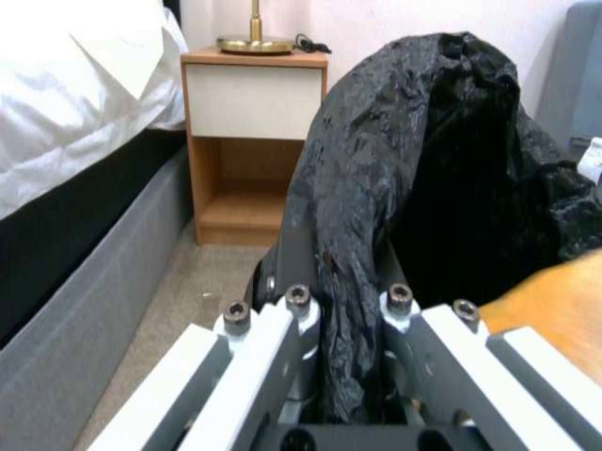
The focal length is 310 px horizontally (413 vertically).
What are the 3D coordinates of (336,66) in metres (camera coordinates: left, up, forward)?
(-0.135, 0.430, 1.111)

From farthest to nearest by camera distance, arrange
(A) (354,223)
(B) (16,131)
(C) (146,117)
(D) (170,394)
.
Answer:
1. (C) (146,117)
2. (B) (16,131)
3. (A) (354,223)
4. (D) (170,394)

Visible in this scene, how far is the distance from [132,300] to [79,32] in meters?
0.423

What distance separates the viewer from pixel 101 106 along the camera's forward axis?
518 millimetres

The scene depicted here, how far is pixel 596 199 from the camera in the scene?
17.2 cm

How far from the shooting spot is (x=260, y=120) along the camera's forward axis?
2.798 feet

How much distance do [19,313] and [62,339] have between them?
6.3 centimetres

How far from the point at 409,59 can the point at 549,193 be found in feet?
0.369

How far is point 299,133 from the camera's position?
0.863 m

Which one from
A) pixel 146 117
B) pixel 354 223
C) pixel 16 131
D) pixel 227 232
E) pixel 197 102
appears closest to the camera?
pixel 354 223

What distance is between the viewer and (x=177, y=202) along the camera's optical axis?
3.234 feet

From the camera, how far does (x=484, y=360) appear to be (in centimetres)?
6.6

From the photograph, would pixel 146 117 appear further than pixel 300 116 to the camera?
No

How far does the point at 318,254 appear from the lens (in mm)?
103

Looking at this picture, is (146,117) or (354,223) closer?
(354,223)

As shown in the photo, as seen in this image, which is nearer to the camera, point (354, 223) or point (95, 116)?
point (354, 223)

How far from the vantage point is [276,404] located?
7.6 cm

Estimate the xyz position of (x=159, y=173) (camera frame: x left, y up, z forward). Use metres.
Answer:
(0.414, 0.110, 0.903)

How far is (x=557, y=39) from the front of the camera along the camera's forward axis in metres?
1.047

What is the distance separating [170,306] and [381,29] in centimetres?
95.7

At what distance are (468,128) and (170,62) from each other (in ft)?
2.216

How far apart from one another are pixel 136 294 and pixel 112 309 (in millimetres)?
100

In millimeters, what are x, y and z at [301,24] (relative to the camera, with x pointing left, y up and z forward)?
(-7, 523, 1068)
